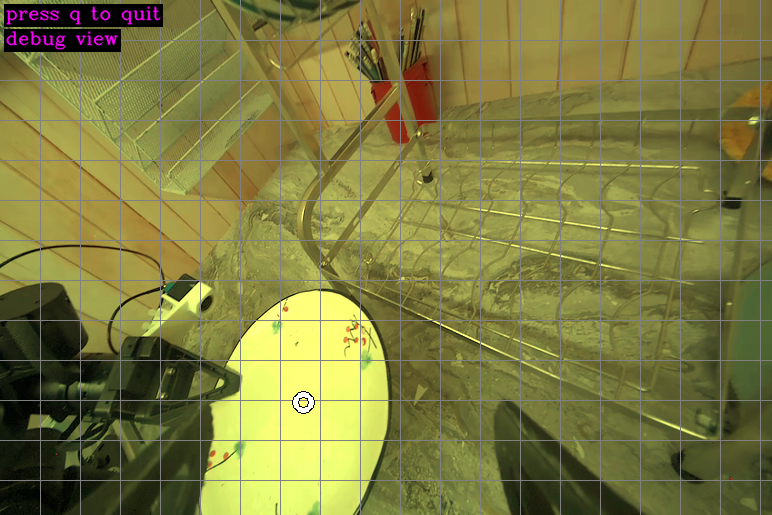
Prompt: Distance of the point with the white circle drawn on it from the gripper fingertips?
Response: about 17.2 centimetres

